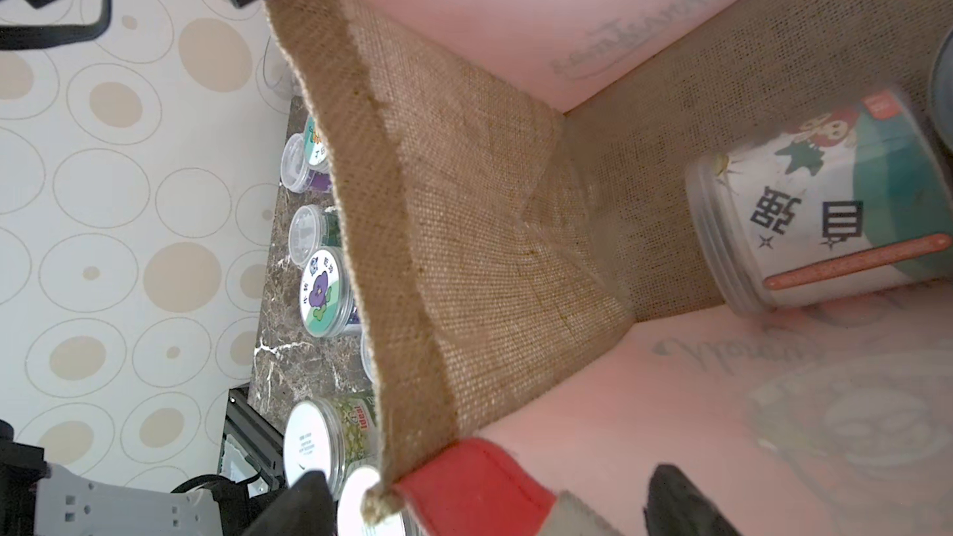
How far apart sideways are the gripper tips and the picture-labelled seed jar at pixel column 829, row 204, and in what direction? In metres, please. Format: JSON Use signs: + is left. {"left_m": -0.139}
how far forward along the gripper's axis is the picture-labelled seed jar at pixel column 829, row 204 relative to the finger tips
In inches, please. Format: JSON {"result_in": 4.2}
